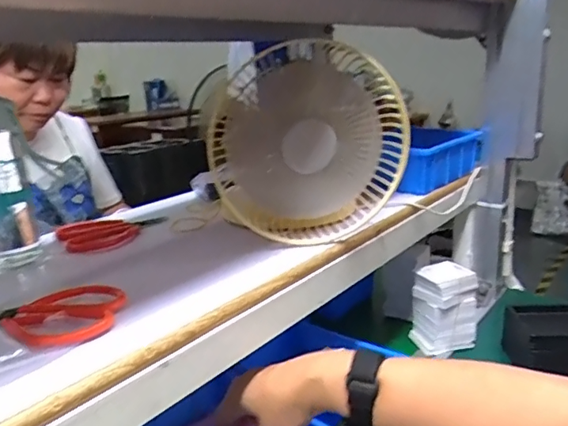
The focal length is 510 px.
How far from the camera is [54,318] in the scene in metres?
0.37

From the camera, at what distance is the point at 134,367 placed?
1.128ft

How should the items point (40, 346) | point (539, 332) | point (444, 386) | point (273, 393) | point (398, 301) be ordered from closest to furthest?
point (40, 346), point (444, 386), point (273, 393), point (539, 332), point (398, 301)

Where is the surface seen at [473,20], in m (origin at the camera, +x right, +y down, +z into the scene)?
(0.265, -0.268, 0.716)

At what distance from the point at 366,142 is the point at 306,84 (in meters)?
0.09

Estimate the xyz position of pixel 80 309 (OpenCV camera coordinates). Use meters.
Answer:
(-0.152, 0.072, 0.383)

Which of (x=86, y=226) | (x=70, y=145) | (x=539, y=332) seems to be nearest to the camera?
(x=86, y=226)

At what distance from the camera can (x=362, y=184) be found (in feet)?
1.88

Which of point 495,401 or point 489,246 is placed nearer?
point 495,401

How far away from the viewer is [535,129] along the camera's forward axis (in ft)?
2.66

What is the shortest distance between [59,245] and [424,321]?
0.50 metres

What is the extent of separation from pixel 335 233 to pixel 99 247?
256 millimetres

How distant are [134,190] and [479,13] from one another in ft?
2.83

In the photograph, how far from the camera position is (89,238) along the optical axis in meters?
0.57

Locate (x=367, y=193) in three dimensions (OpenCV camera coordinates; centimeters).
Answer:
(9.2, -2.1, 56.3)

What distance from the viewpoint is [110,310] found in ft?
1.27

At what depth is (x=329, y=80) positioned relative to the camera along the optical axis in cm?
52.9

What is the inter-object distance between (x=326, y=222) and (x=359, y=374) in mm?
195

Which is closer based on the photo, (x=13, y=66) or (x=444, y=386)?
(x=444, y=386)

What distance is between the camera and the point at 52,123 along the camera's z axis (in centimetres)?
108.2

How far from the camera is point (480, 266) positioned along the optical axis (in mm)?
894

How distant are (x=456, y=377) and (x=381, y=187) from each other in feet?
0.74

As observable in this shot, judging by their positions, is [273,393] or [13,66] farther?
[13,66]
